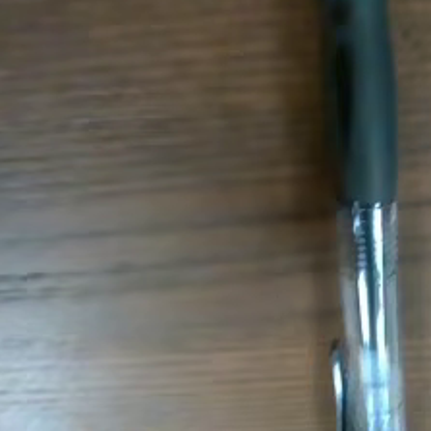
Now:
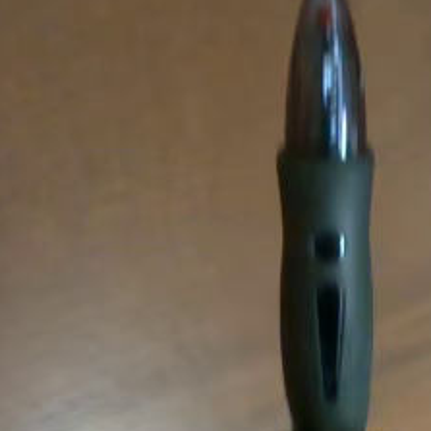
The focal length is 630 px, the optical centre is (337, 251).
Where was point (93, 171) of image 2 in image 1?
out of view
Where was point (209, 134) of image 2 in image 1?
out of view
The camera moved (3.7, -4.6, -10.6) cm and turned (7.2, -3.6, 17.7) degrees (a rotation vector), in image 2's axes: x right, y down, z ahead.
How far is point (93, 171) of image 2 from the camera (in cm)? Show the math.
Same point in image 1: out of view, so can't triangulate
Estimated depth: about 18.9 cm
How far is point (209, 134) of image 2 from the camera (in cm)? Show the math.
Same point in image 1: out of view, so can't triangulate
Estimated depth: about 18.9 cm
